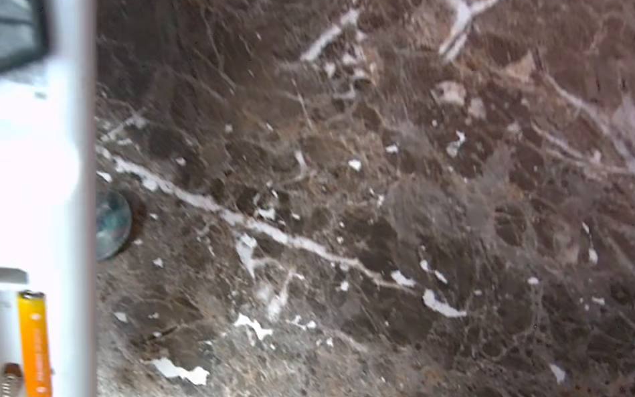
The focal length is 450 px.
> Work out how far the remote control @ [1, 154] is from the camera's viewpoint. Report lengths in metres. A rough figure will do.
0.12 metres
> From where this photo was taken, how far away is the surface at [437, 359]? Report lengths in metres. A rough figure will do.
0.22 metres
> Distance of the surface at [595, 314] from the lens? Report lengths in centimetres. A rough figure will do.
22 centimetres
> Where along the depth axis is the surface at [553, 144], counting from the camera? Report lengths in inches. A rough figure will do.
10 inches
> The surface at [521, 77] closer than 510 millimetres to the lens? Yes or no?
yes
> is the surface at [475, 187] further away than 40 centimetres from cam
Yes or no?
no
